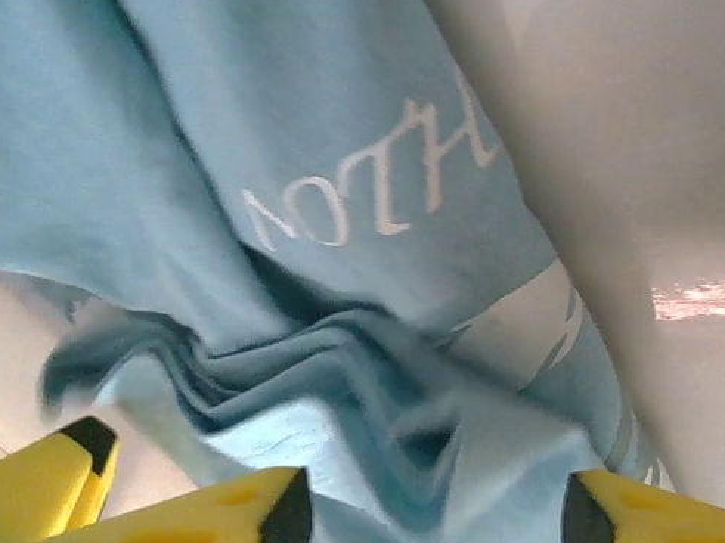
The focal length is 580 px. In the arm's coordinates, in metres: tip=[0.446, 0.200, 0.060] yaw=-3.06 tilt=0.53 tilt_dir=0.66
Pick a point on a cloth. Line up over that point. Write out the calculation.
Cloth: at (158, 73)
Where the gripper would land: (490, 395)
Offset right in the image ≈ -0.075 m
Offset up in the image ≈ 0.044 m
Image right, in the arm's axes = (cos(yaw), sin(yaw)) = (cos(-3.06), sin(-3.06)) = (-0.997, -0.082)
Image up, in the arm's axes = (-sin(yaw), cos(yaw)) = (0.082, -0.997)
Move = offset right × image right + offset up × image up = -0.075 × (-0.997, -0.082) + 0.044 × (0.082, -0.997) = (0.078, -0.038) m
New position = tip + move = (0.446, 0.200) + (0.078, -0.038) = (0.524, 0.162) m
Length of the move = √(0.078² + (-0.038)²) = 0.087 m
Lined up to begin with (within 0.02 m)? 0.087 ≥ 0.02, so no
